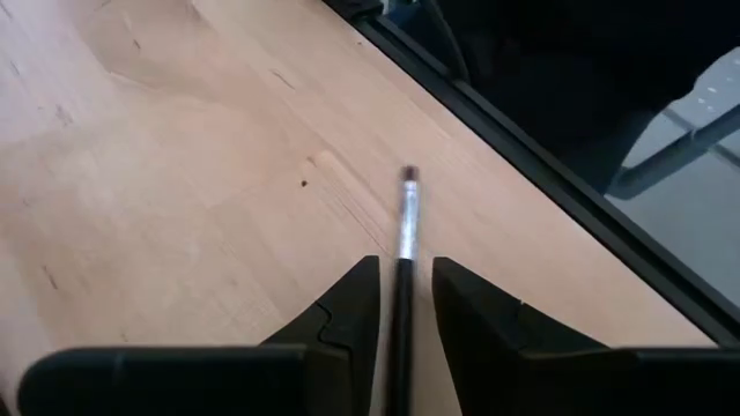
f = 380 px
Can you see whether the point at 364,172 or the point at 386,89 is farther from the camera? the point at 386,89
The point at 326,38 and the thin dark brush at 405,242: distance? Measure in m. 0.108 meters
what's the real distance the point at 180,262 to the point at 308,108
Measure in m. 0.074 meters
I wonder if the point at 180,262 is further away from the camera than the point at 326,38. no
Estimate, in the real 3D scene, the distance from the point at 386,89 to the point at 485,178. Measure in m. 0.057 meters
